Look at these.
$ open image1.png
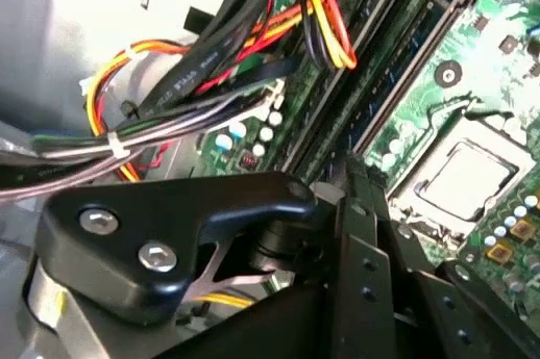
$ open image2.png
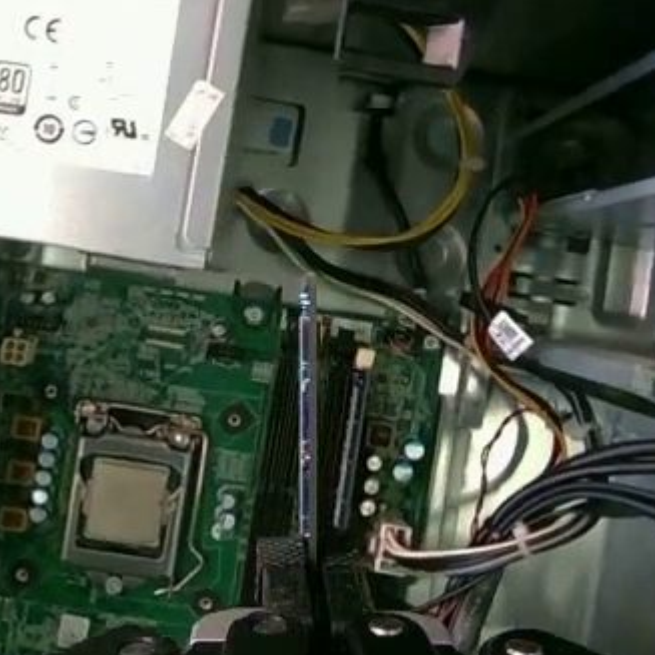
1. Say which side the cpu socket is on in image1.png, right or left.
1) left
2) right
2) right
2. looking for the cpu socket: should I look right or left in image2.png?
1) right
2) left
2) left
